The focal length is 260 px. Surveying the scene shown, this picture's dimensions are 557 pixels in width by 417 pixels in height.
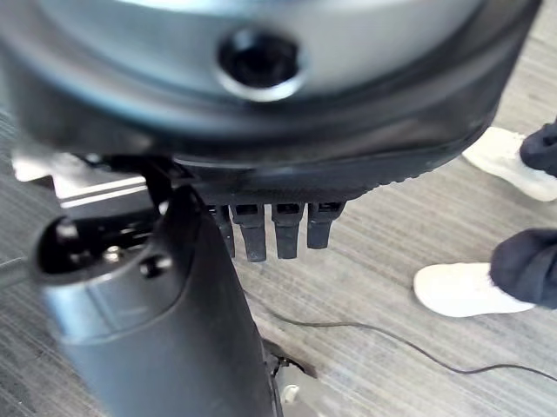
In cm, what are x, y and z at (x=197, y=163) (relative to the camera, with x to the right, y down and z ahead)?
(-1.9, -1.3, 6.1)

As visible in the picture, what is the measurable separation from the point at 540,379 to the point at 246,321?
829 mm

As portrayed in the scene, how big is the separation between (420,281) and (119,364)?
0.684m

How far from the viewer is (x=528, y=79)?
713 millimetres

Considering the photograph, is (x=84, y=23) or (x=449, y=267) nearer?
(x=84, y=23)

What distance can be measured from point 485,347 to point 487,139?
1.694 ft

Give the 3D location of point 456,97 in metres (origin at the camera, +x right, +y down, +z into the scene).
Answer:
(0.039, -0.026, 0.056)

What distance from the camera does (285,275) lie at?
2.144 feet

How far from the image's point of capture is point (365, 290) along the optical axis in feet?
2.074

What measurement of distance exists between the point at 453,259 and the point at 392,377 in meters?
0.312

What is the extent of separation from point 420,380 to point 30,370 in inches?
37.06

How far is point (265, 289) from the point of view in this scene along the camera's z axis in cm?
65.0

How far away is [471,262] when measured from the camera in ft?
2.064

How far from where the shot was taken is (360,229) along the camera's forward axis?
0.664 meters

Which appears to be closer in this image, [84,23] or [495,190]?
[84,23]

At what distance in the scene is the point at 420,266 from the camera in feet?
2.086

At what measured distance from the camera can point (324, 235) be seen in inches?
6.36

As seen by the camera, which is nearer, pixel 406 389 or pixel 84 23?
pixel 84 23

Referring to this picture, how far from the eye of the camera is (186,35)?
0.042m

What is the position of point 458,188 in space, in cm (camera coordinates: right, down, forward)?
(46.1, -7.5, 66.8)

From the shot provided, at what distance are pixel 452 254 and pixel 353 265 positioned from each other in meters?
0.237
